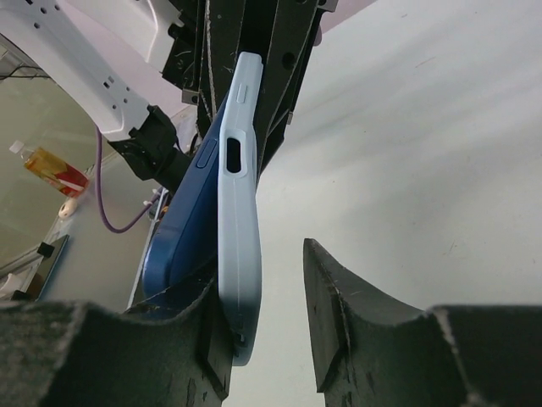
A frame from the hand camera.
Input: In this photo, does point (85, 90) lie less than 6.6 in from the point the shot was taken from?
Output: no
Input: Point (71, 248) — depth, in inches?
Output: 27.9 in
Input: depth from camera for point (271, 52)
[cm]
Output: 18.1 cm
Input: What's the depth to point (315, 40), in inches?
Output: 8.2 in
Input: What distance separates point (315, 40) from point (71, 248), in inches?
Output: 28.0 in
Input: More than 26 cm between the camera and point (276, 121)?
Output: no
